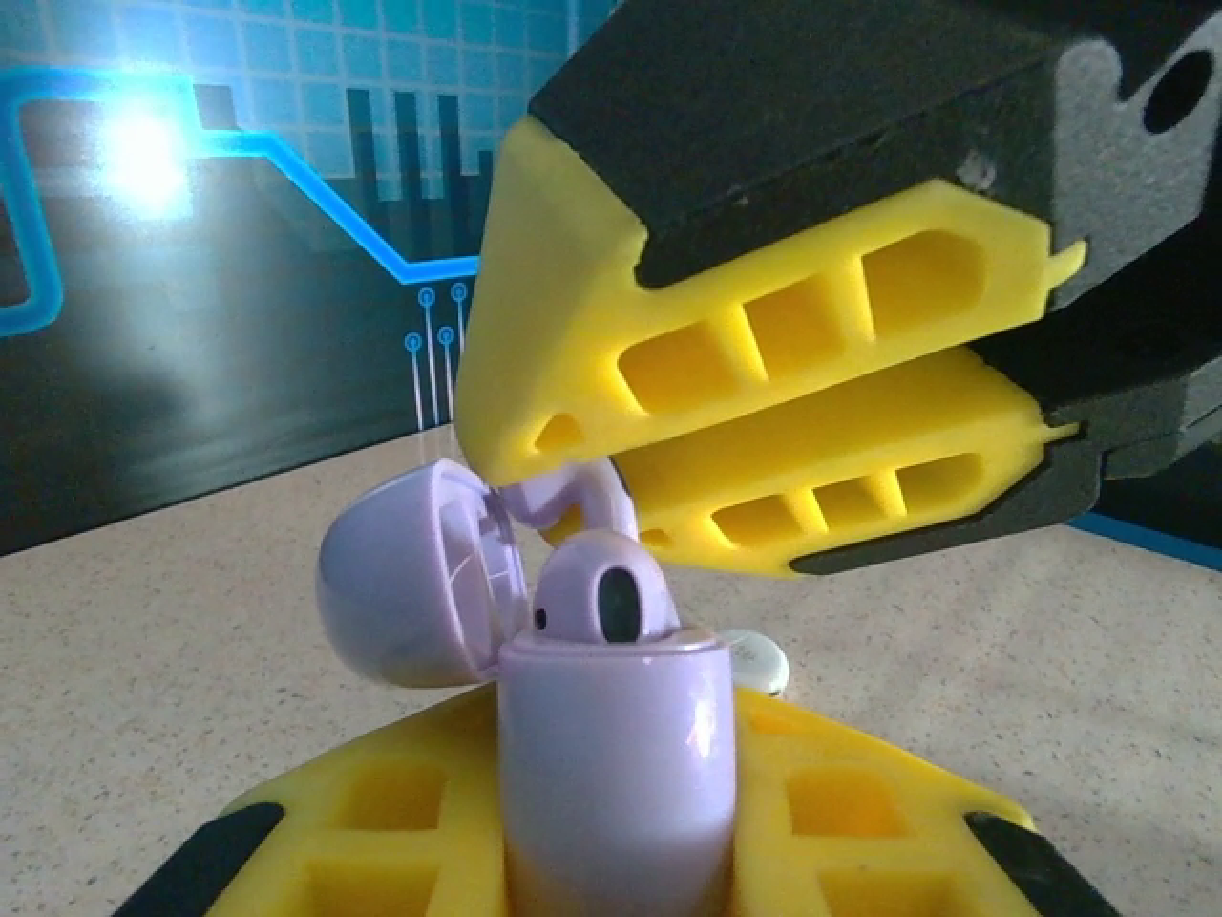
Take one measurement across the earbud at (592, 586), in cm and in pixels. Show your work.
Actual size ≈ 1.1 cm
Endpoints: (539, 586), (665, 586)
Size in pixels = 665 - 539 = 126 px
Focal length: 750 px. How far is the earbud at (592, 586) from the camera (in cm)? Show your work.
Depth = focal length × actual size / size in pixels = 750 × 1.1 / 126 = 6.5 cm
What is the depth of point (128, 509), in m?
0.539
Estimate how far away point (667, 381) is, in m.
0.077
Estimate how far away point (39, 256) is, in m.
0.461
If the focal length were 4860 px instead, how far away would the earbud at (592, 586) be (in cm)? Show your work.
Depth = focal length × actual size / size in pixels = 4860 × 1.1 / 126 = 42.4 cm
